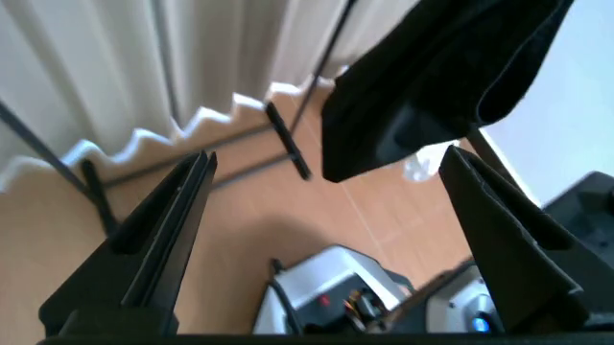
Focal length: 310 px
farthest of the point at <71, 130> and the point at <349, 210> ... The point at <349, 210>.
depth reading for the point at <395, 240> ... 136.5 cm.
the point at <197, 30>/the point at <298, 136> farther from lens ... The point at <298, 136>.
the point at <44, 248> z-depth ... 101.8 cm.
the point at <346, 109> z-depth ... 60.3 cm.
